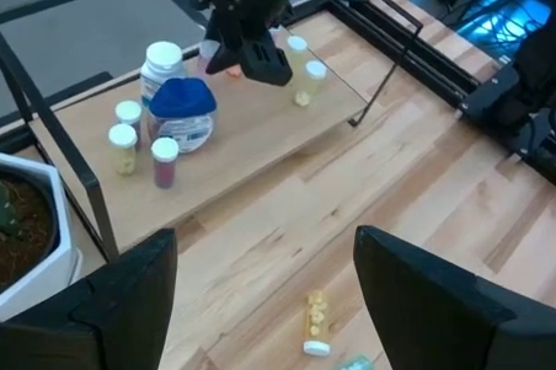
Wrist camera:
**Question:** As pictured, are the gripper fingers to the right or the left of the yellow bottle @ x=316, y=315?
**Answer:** left

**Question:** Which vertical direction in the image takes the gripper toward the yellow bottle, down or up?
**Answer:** down

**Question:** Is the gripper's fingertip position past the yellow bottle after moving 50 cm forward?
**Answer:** yes

